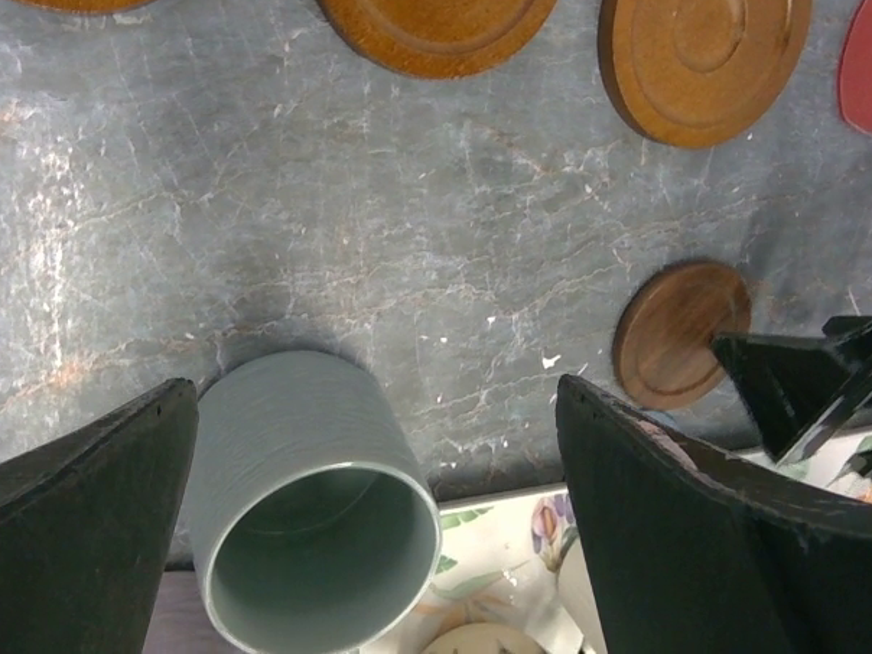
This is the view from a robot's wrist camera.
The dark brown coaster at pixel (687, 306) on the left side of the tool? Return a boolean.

False

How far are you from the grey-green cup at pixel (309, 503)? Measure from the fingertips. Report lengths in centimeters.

18.4 cm.

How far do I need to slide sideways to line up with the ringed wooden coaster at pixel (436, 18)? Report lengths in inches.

1.0 in right.

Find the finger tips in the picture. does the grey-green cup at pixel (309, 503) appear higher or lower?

Lower.

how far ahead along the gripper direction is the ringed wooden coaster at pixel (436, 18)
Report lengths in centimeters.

16.4 cm.

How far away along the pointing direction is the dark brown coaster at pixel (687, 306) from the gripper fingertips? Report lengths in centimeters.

13.6 cm.

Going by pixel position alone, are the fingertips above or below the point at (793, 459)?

Above.

